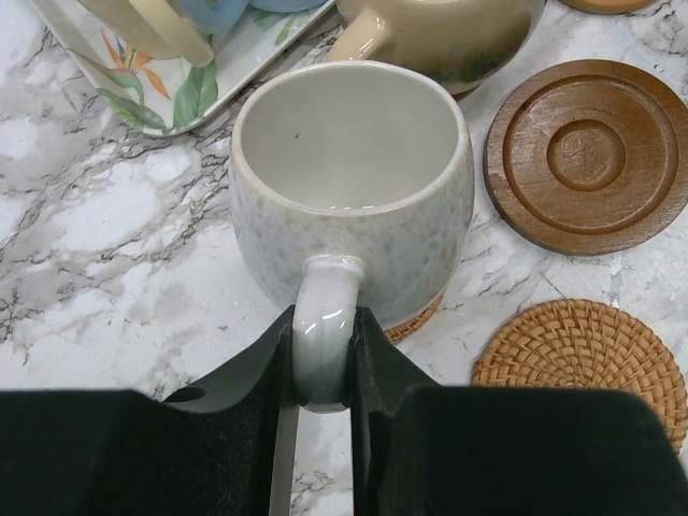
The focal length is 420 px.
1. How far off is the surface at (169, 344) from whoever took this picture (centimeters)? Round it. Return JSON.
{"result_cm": 27}
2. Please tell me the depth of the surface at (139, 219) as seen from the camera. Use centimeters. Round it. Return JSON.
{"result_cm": 28}
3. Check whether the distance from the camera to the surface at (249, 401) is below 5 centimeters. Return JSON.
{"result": false}
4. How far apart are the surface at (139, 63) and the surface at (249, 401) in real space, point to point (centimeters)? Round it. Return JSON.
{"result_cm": 30}
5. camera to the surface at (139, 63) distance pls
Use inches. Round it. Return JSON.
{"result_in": 11}
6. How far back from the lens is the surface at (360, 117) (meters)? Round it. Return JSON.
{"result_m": 0.17}
